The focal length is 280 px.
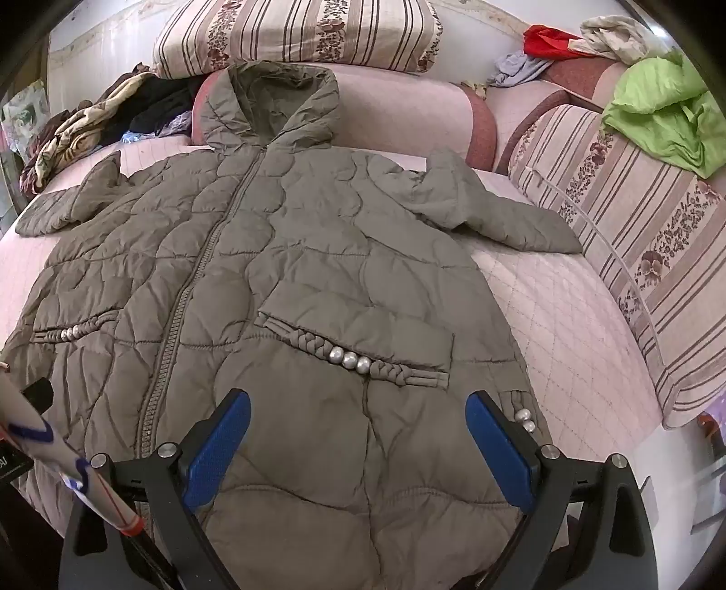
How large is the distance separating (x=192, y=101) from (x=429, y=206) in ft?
2.386

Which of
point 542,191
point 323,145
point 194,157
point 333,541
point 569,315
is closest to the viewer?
point 333,541

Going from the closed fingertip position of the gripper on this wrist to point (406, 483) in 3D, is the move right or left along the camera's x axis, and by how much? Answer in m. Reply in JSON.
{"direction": "right", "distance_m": 0.026}

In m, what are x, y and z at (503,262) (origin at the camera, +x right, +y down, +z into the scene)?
(0.200, -0.070, 0.346)

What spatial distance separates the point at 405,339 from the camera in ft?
0.639

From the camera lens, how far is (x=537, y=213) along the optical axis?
45.0cm

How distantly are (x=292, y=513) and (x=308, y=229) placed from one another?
0.241 meters

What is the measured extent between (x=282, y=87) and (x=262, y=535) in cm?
69.5

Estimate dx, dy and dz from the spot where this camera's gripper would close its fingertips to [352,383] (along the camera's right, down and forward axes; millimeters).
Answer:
(-6, 8, 43)

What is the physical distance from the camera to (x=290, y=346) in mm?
178

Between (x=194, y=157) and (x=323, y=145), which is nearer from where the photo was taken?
(x=194, y=157)

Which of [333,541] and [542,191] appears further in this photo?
[542,191]

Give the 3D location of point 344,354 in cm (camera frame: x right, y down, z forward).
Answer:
(-1.0, 2.7, 18.1)

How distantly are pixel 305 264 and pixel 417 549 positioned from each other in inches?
8.65

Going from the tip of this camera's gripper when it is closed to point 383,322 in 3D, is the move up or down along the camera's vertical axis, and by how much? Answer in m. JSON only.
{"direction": "up", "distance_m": 0.030}

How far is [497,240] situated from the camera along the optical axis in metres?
0.352

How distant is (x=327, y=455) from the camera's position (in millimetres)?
139

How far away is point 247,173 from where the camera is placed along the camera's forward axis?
35.4 centimetres

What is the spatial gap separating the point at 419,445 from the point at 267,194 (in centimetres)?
32.9

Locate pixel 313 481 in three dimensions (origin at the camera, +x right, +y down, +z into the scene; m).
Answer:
(-0.025, 0.090, 0.129)

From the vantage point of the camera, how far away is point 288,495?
0.121m

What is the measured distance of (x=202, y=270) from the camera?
8.42 inches

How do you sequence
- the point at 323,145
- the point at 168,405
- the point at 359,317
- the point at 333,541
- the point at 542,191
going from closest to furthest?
the point at 333,541
the point at 168,405
the point at 359,317
the point at 323,145
the point at 542,191

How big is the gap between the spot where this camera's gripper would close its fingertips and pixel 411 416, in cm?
5.1

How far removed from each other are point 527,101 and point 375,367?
855 millimetres

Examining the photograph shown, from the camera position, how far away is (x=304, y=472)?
13.0cm

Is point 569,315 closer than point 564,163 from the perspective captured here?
Yes
